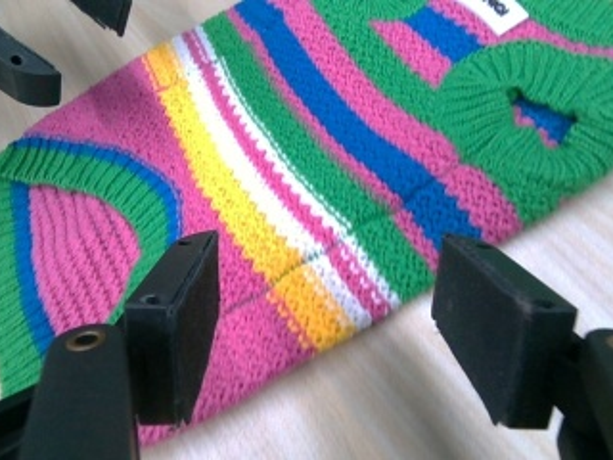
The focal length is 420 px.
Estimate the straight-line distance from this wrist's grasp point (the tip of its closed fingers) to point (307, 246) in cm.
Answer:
3.0

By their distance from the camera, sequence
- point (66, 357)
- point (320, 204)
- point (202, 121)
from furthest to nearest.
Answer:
point (202, 121), point (320, 204), point (66, 357)

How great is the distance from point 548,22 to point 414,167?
3.21 inches

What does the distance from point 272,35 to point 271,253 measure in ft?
0.34

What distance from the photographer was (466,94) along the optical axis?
155 mm

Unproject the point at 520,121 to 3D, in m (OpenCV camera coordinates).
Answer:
(0.078, -0.039, 0.155)

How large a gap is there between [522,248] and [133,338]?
0.403 feet

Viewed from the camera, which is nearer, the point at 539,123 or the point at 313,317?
the point at 313,317

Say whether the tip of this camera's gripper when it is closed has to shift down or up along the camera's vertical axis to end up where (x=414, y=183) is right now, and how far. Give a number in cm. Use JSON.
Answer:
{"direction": "up", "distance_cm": 2.2}

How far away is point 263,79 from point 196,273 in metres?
0.12

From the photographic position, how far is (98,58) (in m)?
0.22

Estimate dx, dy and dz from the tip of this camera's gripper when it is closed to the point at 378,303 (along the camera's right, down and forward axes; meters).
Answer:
(0.019, 0.017, 0.020)

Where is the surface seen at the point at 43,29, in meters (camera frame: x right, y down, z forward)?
(-0.156, -0.118, 0.237)

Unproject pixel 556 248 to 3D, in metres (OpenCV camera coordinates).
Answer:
(0.080, 0.006, 0.137)

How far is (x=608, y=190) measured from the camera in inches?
5.60

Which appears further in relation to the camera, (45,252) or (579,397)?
(45,252)

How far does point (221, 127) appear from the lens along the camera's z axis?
174mm

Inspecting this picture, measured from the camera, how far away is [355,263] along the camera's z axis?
0.453 ft

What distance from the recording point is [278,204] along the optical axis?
151 mm

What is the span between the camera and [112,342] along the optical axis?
0.207ft

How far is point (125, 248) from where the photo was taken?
6.42 inches

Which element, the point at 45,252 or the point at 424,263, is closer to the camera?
the point at 424,263

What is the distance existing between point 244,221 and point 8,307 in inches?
4.02

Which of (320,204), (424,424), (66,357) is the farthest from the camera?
(320,204)

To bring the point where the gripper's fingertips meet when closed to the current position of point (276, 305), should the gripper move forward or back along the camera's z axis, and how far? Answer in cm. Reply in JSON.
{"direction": "forward", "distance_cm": 2.2}

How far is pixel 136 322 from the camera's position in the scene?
66 mm

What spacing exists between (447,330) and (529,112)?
0.10 m
